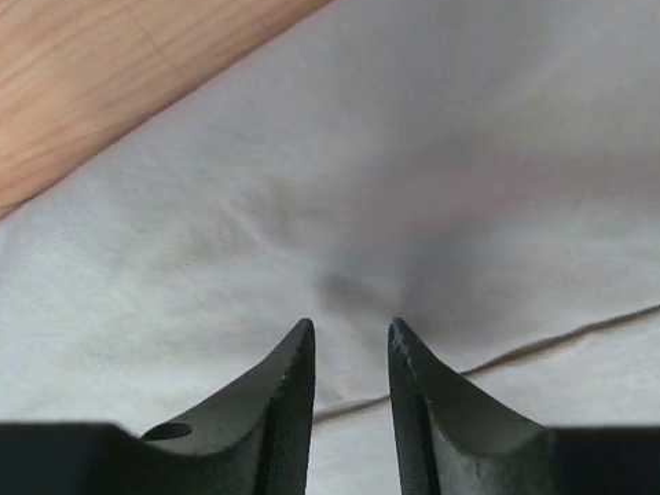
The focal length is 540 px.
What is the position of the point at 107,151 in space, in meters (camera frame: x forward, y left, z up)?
(0.149, 0.061, 0.026)

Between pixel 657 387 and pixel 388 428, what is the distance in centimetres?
8.2

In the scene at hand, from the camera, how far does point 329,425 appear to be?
18.1cm

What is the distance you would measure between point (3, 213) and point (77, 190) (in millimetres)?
32

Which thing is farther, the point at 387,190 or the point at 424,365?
the point at 387,190

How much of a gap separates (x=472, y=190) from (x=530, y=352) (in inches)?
2.05

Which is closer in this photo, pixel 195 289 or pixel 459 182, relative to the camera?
pixel 459 182

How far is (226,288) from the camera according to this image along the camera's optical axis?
6.33 inches

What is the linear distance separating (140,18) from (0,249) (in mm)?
98

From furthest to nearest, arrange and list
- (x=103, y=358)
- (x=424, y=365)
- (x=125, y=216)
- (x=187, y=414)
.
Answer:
1. (x=103, y=358)
2. (x=125, y=216)
3. (x=424, y=365)
4. (x=187, y=414)

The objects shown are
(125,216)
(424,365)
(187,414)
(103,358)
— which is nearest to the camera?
(187,414)

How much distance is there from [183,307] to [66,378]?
0.07m

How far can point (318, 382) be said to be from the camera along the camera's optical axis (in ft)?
0.56

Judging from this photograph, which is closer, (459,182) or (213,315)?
(459,182)

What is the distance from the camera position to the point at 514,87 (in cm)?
11.5

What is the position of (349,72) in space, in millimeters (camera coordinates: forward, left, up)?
(122, -5, 40)

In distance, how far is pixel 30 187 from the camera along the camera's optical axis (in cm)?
16.2

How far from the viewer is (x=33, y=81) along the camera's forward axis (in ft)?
0.47

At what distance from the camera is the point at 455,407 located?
0.09 metres

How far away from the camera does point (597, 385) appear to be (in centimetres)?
14.5

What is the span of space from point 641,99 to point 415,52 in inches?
1.93

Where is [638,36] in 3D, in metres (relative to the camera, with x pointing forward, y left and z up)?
(0.104, -0.062, 0.043)

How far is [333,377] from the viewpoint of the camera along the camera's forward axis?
16.8 cm
